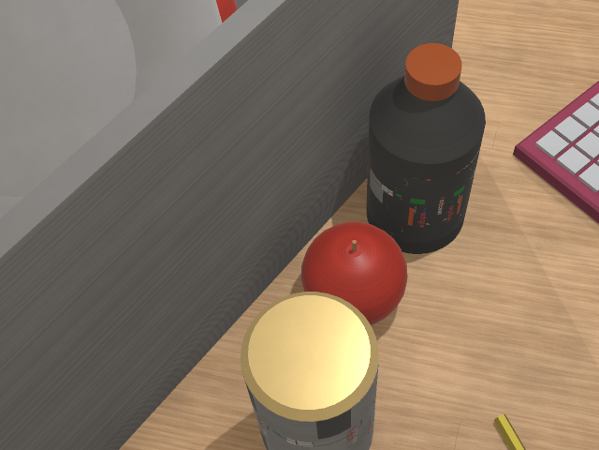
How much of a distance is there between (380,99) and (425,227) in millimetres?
92

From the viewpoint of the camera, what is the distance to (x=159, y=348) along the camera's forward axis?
0.463 meters

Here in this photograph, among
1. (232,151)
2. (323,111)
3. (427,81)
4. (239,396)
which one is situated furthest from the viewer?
(239,396)

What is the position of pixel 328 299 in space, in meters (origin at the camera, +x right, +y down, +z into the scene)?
(0.014, 0.036, 0.402)

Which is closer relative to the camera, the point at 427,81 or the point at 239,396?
the point at 427,81

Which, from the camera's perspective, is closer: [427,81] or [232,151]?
[232,151]

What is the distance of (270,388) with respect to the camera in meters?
0.380

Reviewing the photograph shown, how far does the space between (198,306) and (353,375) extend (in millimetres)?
127

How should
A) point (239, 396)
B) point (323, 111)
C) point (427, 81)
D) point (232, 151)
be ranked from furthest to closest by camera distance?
1. point (239, 396)
2. point (323, 111)
3. point (427, 81)
4. point (232, 151)

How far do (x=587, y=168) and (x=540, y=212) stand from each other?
0.044 metres

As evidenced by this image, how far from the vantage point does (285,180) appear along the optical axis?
47.8 centimetres

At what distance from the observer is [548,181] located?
1.875 ft

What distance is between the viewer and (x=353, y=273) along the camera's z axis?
1.576 ft

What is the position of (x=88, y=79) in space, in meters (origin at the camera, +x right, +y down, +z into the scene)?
(-0.119, -0.082, 0.465)

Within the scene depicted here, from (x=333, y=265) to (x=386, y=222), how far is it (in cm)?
6.6

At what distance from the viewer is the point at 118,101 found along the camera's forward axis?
465 mm

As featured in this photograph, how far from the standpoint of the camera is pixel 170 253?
0.414 meters

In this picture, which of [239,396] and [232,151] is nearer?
[232,151]

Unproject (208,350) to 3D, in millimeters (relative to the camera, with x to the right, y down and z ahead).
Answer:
(-58, 79, 521)

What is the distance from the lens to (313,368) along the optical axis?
1.260 ft

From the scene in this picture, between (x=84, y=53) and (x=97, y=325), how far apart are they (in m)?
0.162

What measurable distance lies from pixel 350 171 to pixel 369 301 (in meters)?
0.107

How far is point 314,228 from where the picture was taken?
555 millimetres
